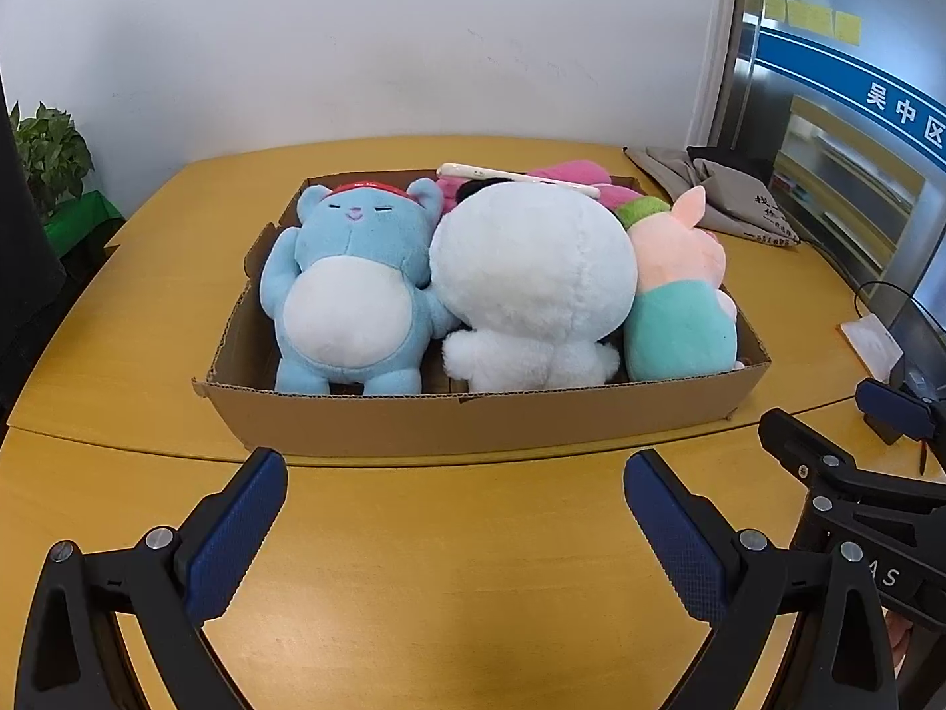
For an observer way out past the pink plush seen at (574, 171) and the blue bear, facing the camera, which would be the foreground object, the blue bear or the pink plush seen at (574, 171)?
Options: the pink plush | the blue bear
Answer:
the pink plush
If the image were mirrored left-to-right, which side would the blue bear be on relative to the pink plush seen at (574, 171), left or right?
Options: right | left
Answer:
right
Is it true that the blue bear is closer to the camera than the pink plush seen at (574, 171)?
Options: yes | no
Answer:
yes
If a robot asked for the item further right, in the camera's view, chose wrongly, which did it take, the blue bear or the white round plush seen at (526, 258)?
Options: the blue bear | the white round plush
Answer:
the blue bear
